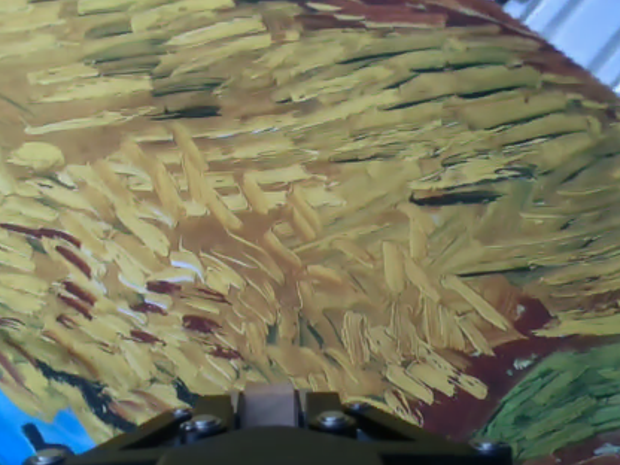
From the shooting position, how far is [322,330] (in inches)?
19.45

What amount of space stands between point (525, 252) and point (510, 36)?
0.502 ft

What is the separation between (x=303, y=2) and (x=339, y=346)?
24.8 centimetres

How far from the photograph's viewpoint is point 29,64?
471mm

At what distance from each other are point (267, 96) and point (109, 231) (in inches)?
5.94

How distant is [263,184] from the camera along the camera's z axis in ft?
1.586

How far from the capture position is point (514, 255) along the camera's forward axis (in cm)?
49.1

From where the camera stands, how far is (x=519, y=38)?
1.567ft

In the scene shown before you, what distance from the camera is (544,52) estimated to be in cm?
47.9

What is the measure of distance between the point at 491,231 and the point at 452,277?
0.043 meters

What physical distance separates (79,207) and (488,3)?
32.4 centimetres

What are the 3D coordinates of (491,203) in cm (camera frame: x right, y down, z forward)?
(12.9, -2.1, 48.8)

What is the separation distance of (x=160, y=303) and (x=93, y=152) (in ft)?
0.392

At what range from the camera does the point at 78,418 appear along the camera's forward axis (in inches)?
19.53

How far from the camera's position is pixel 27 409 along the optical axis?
1.622 feet

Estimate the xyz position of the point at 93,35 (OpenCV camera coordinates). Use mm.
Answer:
(-154, -140, 470)

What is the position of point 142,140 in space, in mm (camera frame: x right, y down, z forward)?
(-121, -66, 478)

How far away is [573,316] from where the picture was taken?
49.6 centimetres
